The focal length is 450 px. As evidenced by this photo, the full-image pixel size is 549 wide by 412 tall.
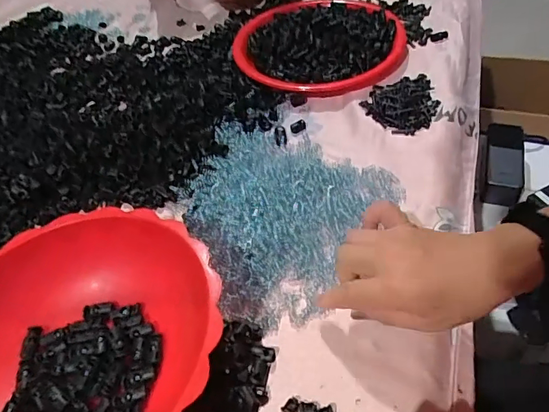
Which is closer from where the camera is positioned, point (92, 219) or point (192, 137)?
point (92, 219)

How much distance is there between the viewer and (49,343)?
1.453 ft

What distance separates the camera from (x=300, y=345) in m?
0.411

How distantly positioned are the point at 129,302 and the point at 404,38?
53.0 centimetres

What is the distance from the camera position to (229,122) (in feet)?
1.940

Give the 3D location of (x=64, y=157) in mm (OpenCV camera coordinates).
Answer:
(-245, -59, 563)

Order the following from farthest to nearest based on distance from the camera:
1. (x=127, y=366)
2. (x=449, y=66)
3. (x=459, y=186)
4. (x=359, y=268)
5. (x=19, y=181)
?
(x=449, y=66) > (x=19, y=181) > (x=459, y=186) > (x=127, y=366) > (x=359, y=268)

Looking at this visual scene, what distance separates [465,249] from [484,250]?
14 millimetres

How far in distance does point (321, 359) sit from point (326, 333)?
23 millimetres

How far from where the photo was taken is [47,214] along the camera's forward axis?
0.555 metres

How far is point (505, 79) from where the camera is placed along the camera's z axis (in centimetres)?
116.5

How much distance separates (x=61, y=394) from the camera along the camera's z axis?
401 mm

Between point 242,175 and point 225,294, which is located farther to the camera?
point 242,175

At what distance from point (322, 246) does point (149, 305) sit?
6.91 inches

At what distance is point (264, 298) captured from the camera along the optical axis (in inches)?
17.26

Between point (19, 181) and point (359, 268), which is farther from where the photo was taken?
point (19, 181)

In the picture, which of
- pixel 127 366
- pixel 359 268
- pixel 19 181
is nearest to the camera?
pixel 359 268

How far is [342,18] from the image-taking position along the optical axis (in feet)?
2.279

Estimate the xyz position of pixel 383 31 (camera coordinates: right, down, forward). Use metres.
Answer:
(0.170, -0.270, 0.674)

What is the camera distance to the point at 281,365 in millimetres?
402

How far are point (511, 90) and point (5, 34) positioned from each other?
118.3 centimetres

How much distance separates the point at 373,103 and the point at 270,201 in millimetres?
208

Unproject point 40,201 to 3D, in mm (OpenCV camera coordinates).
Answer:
(-268, -7, 559)
